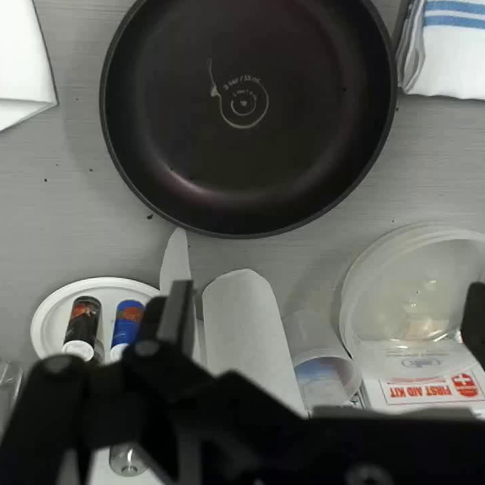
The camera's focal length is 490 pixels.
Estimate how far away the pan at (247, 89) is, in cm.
50.7
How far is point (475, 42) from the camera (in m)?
0.511
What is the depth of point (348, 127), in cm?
55.9
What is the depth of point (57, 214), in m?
0.626
